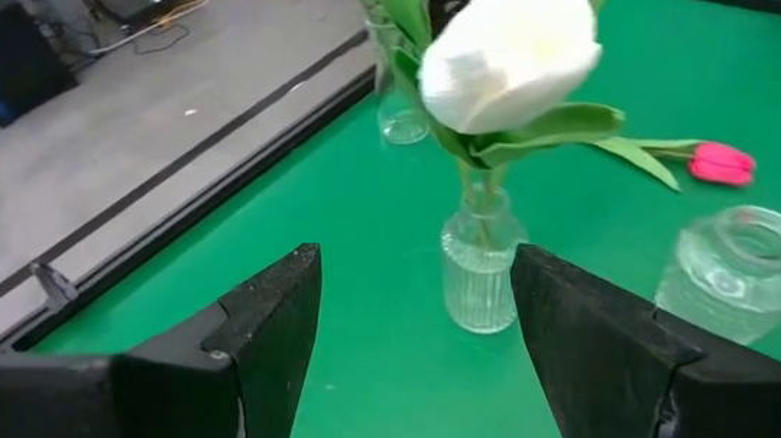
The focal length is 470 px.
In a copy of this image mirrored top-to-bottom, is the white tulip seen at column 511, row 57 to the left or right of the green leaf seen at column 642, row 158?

left

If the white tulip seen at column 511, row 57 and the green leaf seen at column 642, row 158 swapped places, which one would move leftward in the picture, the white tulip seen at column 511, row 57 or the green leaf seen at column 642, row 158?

the green leaf

